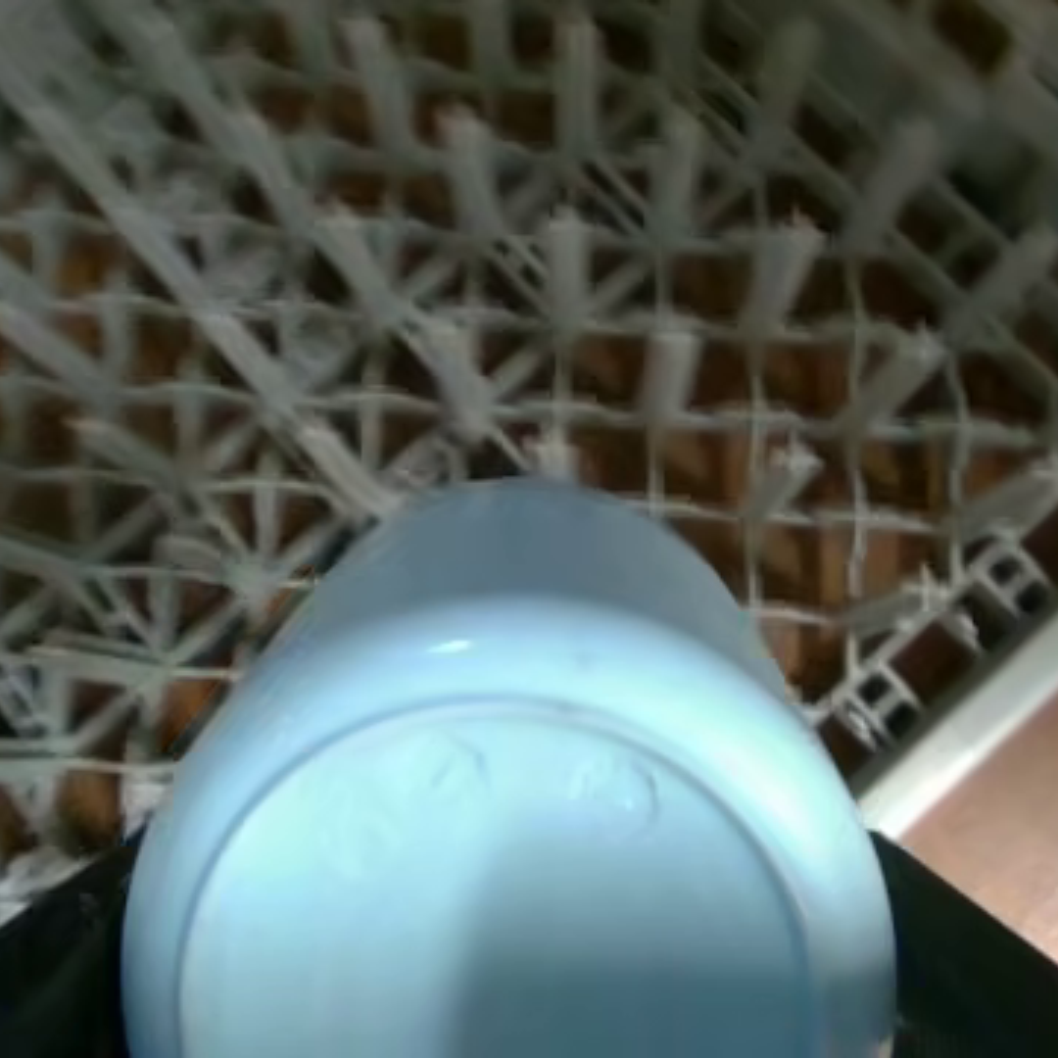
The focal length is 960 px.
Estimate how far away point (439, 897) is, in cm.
7.0
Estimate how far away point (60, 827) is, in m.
0.358
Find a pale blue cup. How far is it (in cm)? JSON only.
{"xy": [518, 780], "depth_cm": 6.9}
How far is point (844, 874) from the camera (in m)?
0.069
